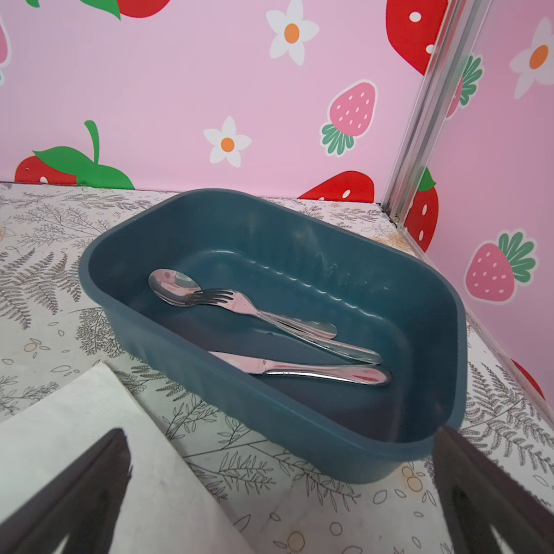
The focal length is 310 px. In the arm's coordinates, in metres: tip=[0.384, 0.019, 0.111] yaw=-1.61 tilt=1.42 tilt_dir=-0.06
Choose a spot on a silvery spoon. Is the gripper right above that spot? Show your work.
Silvery spoon: pixel (173, 285)
Going straight down, the gripper lands: below the image
Offset right in the image ≈ -0.078 m
Offset up in the image ≈ 0.157 m
Image right, in the arm's axes = (cos(yaw), sin(yaw)) = (cos(-1.61), sin(-1.61)) = (-0.039, -0.999)
Image up, in the arm's axes = (-sin(yaw), cos(yaw)) = (0.999, -0.039)
Move = offset right · image right + offset up · image up = -0.078 · (-0.039, -0.999) + 0.157 · (0.999, -0.039) = (0.160, 0.072) m
New position = tip + move = (0.384, 0.019) + (0.160, 0.072) = (0.544, 0.091) m
Length of the move = √(0.160² + 0.072²) = 0.175 m
Lined up (within 0.02 m)? 0.175 ≥ 0.02, so no
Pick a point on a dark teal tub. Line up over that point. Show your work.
Dark teal tub: pixel (178, 354)
Going straight down, the gripper lands: below the image
Offset right in the image ≈ -0.047 m
Offset up in the image ≈ 0.061 m
Image right, in the arm's axes = (cos(yaw), sin(yaw)) = (cos(-1.61), sin(-1.61)) = (-0.039, -0.999)
Image up, in the arm's axes = (-sin(yaw), cos(yaw)) = (0.999, -0.039)
Move = offset right · image right + offset up · image up = -0.047 · (-0.039, -0.999) + 0.061 · (0.999, -0.039) = (0.063, 0.045) m
New position = tip + move = (0.384, 0.019) + (0.063, 0.045) = (0.447, 0.064) m
Length of the move = √(0.063² + 0.045²) = 0.077 m
Lined up to begin with (within 0.02 m)? 0.077 ≥ 0.02, so no
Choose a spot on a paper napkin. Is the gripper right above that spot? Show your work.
Paper napkin: pixel (35, 478)
Going straight down, the gripper lands: below the image
Offset right in the image ≈ -0.116 m
Offset up in the image ≈ 0.026 m
Image right, in the arm's axes = (cos(yaw), sin(yaw)) = (cos(-1.61), sin(-1.61)) = (-0.039, -0.999)
Image up, in the arm's axes = (-sin(yaw), cos(yaw)) = (0.999, -0.039)
Move = offset right · image right + offset up · image up = -0.116 · (-0.039, -0.999) + 0.026 · (0.999, -0.039) = (0.030, 0.115) m
New position = tip + move = (0.384, 0.019) + (0.030, 0.115) = (0.414, 0.134) m
Length of the move = √(0.030² + 0.115²) = 0.119 m
Lined up (within 0.02 m)? 0.119 ≥ 0.02, so no
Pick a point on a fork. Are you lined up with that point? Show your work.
Fork: pixel (240, 305)
Going straight down, the gripper lands: below the image
Offset right in the image ≈ -0.021 m
Offset up in the image ≈ 0.151 m
Image right, in the arm's axes = (cos(yaw), sin(yaw)) = (cos(-1.61), sin(-1.61)) = (-0.039, -0.999)
Image up, in the arm's axes = (-sin(yaw), cos(yaw)) = (0.999, -0.039)
Move = offset right · image right + offset up · image up = -0.021 · (-0.039, -0.999) + 0.151 · (0.999, -0.039) = (0.152, 0.015) m
New position = tip + move = (0.384, 0.019) + (0.152, 0.015) = (0.536, 0.034) m
Length of the move = √(0.152² + 0.015²) = 0.153 m
Lined up (within 0.02 m)? 0.153 ≥ 0.02, so no
